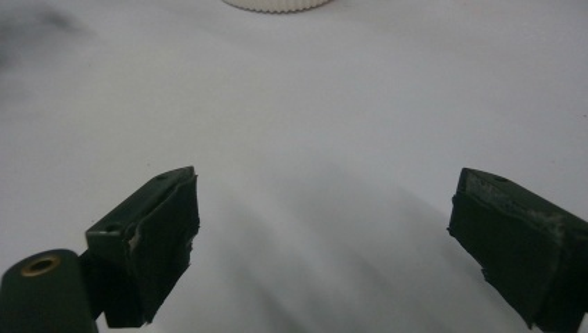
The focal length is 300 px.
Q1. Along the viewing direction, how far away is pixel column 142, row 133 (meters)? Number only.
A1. 0.191

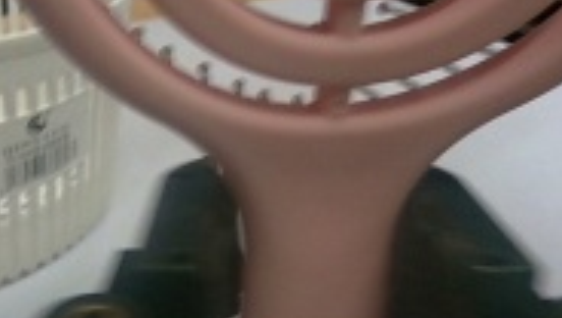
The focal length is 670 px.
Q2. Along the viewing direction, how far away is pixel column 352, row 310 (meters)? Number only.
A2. 0.092

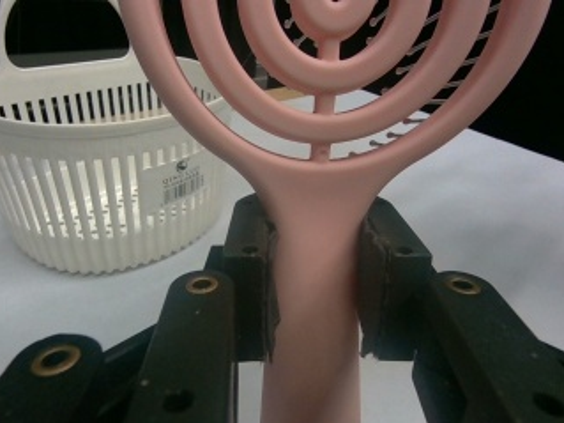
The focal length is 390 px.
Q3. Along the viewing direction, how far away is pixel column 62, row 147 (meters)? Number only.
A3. 0.180

